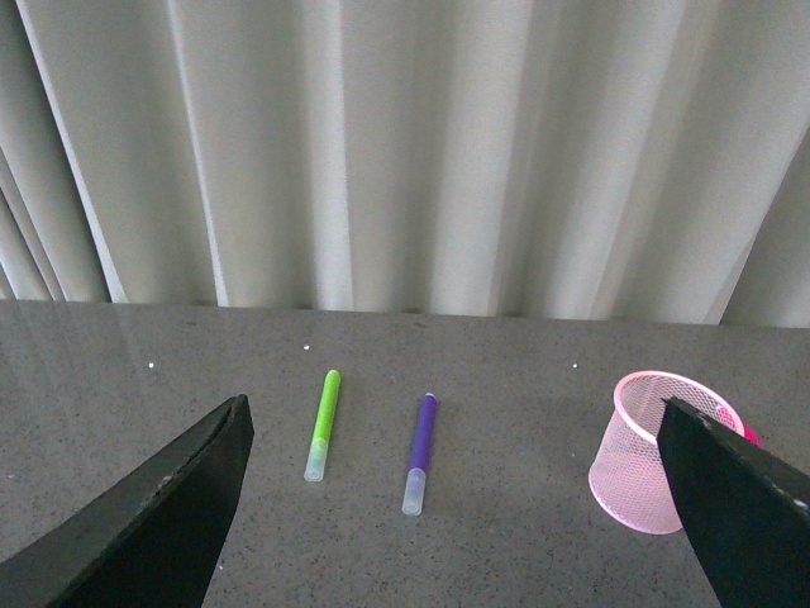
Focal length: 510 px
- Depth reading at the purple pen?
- Around 0.450 metres.
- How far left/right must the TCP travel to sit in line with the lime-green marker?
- Left by 0.085 metres.
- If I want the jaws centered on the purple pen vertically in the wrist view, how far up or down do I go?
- Down by 0.265 metres.
